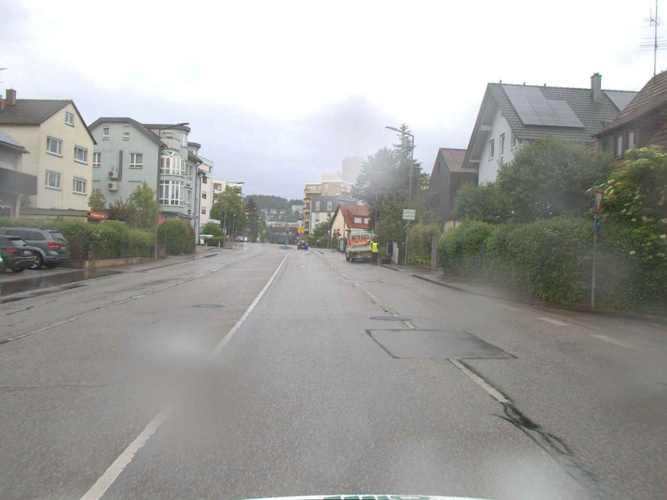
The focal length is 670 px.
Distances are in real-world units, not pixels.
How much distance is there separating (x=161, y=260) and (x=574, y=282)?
29.7 m

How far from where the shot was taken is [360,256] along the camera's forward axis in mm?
50321

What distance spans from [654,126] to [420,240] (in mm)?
17649

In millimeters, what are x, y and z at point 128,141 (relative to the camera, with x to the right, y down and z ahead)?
(-21097, -10629, 69424)

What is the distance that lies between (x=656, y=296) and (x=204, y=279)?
52.2ft

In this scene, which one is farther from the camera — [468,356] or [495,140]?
[495,140]

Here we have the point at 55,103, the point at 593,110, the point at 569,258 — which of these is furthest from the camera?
the point at 55,103

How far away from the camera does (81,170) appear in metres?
60.5

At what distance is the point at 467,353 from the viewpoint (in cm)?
962

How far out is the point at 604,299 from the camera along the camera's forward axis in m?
18.9

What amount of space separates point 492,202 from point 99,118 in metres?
51.2

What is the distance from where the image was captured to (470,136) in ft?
147

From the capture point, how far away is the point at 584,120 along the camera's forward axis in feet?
124

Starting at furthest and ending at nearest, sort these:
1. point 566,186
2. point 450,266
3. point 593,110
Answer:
1. point 593,110
2. point 450,266
3. point 566,186

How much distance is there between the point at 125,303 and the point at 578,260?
12502 mm

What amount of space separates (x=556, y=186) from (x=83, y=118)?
4928cm

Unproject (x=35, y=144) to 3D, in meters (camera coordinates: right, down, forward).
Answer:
(-23.70, -7.96, 53.73)

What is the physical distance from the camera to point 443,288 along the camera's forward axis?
22936mm

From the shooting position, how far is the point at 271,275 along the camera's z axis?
30051mm

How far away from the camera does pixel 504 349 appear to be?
10.1 meters

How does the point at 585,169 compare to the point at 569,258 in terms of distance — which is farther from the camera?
the point at 585,169

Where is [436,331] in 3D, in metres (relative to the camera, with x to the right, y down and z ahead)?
(1.88, 1.41, 12.24)
